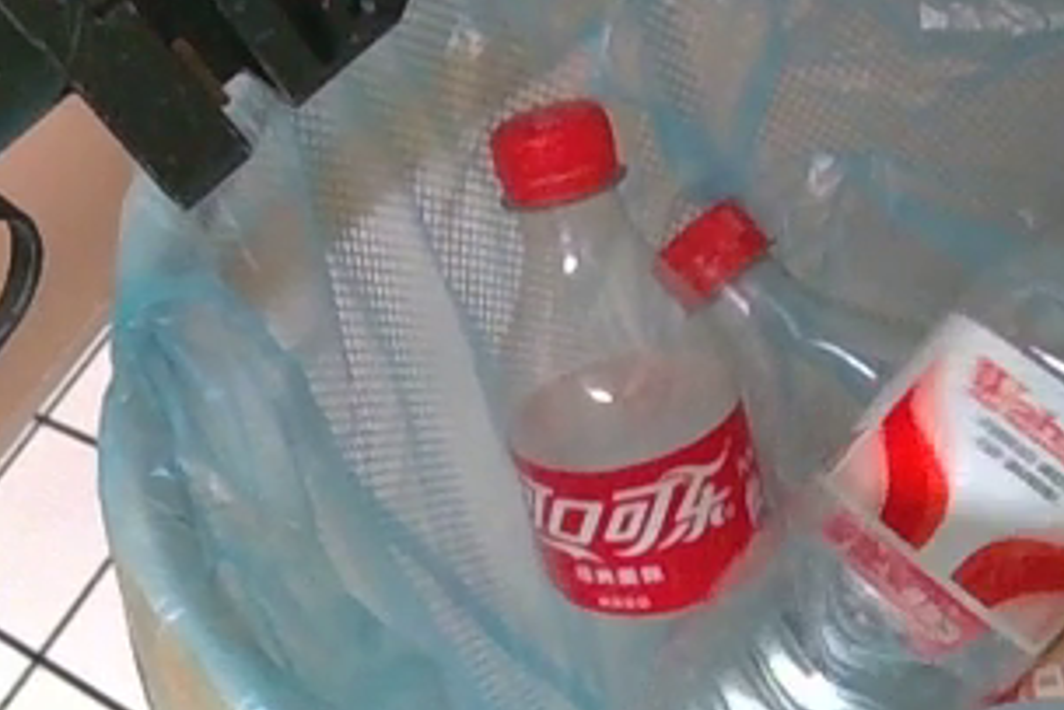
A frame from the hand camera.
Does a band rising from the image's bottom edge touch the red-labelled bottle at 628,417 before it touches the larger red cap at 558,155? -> Yes
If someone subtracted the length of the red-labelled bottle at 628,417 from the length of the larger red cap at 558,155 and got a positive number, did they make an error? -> Yes
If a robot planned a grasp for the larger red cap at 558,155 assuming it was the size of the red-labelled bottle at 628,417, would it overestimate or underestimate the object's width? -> Overestimate
